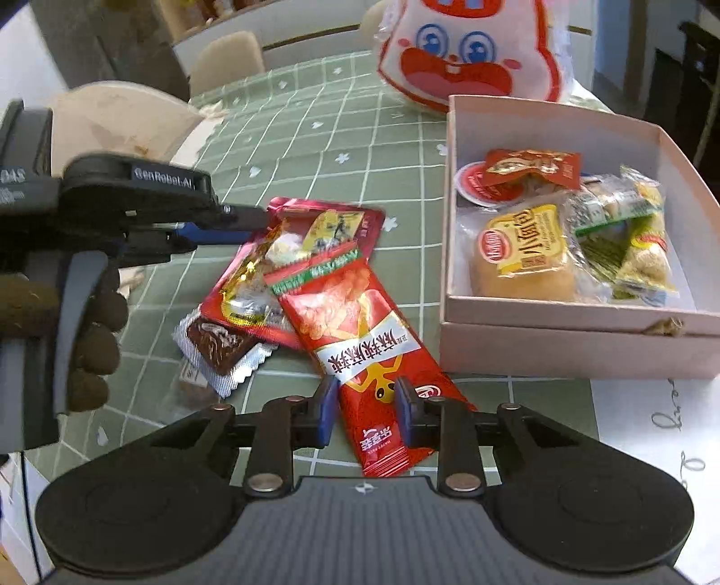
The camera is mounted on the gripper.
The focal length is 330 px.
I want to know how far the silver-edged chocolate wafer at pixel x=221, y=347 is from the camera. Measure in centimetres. 19.9 centimetres
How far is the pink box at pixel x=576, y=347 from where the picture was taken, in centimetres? 13.0 centimetres
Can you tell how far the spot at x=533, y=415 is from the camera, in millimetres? 80 millimetres
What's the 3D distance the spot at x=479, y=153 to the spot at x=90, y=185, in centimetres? 27.1 centimetres
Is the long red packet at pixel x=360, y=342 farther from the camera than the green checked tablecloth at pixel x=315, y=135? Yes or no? no
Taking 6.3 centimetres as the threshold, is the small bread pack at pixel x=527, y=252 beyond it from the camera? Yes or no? yes
